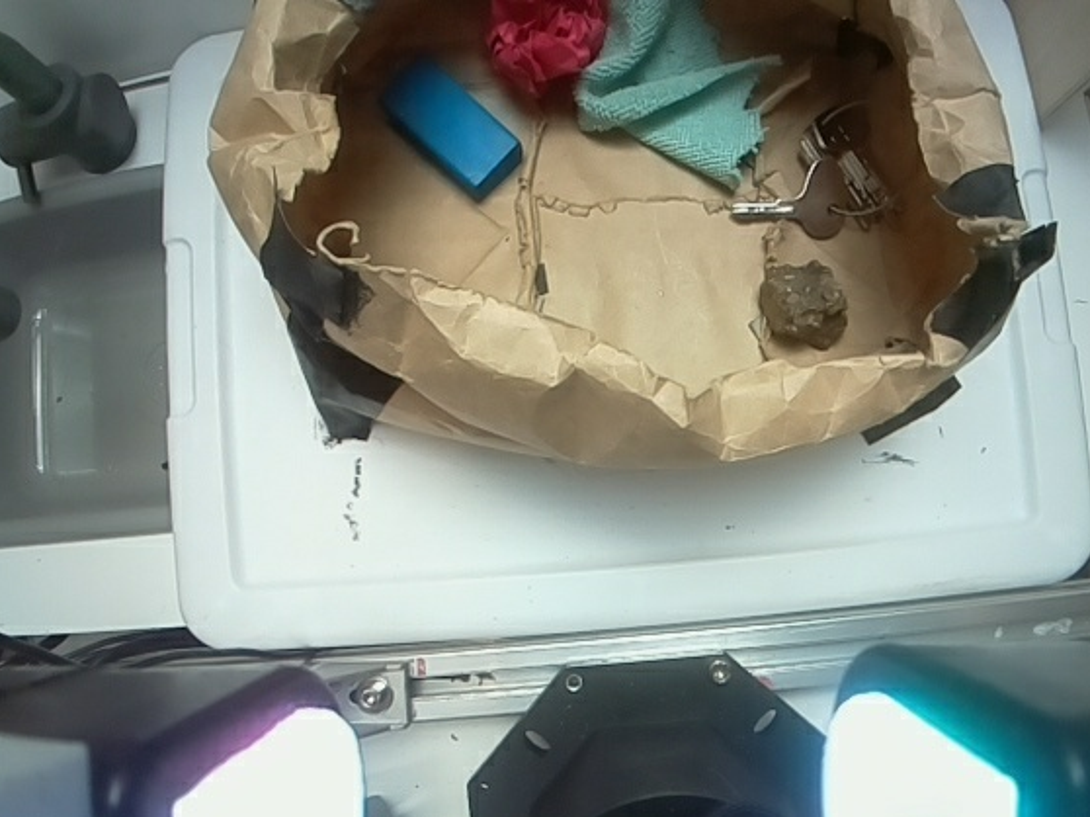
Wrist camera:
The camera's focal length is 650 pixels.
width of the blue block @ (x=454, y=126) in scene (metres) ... 0.033
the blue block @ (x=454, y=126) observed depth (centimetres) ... 28.1
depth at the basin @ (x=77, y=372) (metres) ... 0.305
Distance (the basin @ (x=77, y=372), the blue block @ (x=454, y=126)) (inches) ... 8.7
